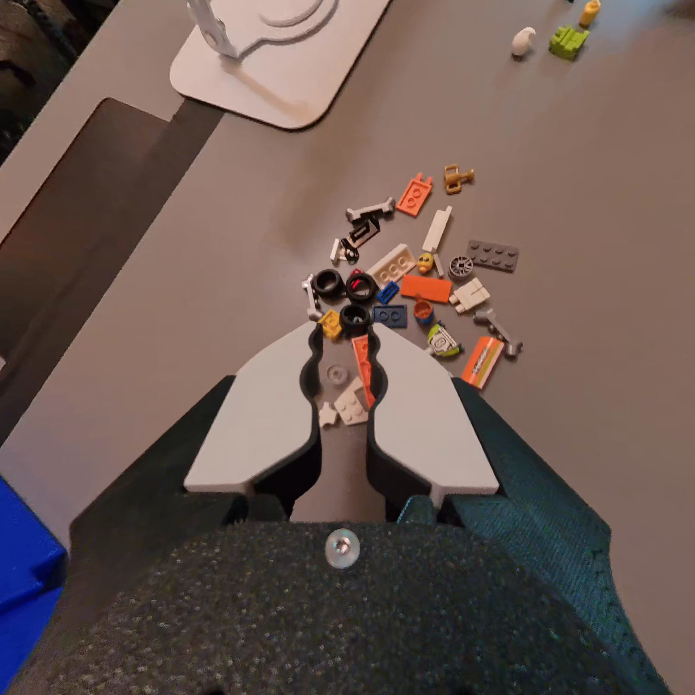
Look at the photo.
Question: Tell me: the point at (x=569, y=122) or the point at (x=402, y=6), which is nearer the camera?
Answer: the point at (x=569, y=122)

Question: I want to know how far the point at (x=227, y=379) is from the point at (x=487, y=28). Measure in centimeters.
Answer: 33.2 centimetres

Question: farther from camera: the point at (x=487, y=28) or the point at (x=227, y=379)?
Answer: the point at (x=487, y=28)

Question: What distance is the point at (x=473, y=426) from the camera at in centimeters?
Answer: 7.8 centimetres

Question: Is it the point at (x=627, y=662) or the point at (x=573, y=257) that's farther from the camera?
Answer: the point at (x=573, y=257)

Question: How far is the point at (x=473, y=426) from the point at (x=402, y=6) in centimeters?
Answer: 35.5 centimetres

